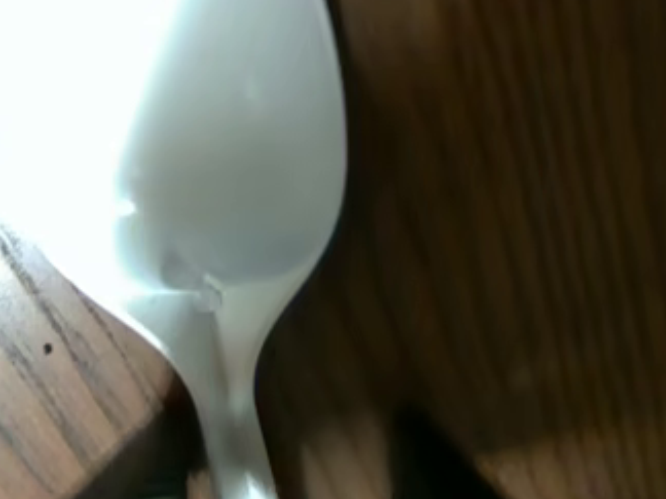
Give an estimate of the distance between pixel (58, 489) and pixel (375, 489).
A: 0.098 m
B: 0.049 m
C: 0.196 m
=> B
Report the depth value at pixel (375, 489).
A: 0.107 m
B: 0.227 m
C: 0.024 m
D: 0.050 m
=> A
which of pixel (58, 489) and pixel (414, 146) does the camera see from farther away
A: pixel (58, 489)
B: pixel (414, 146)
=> A
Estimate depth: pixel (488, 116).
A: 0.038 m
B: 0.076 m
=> B
